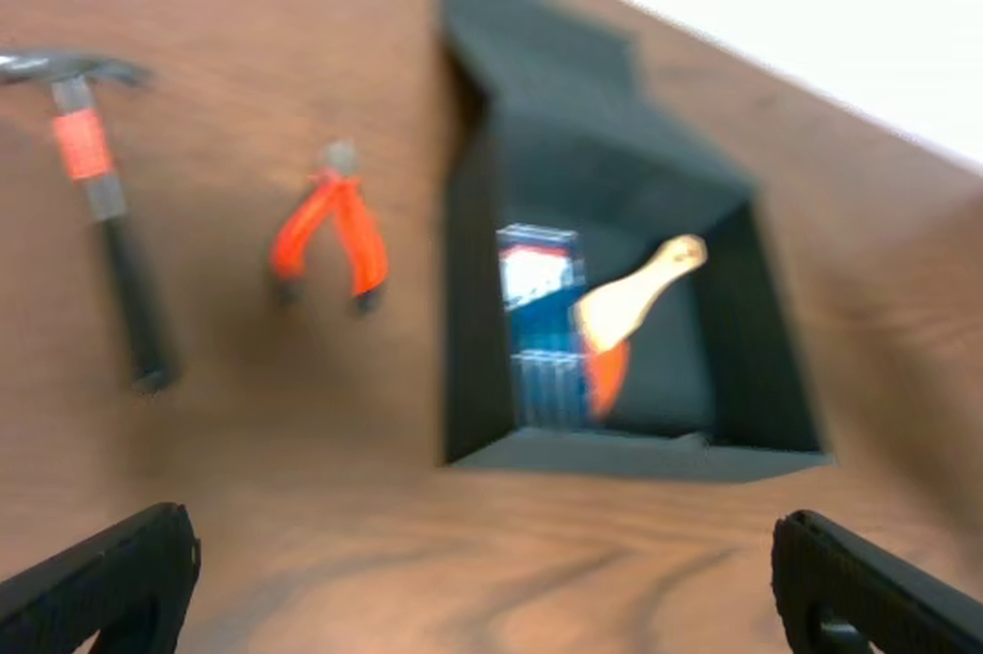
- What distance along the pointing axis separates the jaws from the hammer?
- That'd be 0.247 m.
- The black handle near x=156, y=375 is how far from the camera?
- Looks like 0.253 m.
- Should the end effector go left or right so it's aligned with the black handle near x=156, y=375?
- Should be left.
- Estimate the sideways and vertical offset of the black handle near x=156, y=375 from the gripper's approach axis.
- Move 0.142 m to the left and 0.056 m down.
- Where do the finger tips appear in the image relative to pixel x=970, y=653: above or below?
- The finger tips appear above pixel x=970, y=653 in the image.
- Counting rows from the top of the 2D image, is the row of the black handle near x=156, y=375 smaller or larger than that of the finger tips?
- The row number is smaller for the black handle near x=156, y=375.
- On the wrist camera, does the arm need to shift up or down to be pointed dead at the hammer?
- Go up to aim at the hammer.
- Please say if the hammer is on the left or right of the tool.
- Should be left.
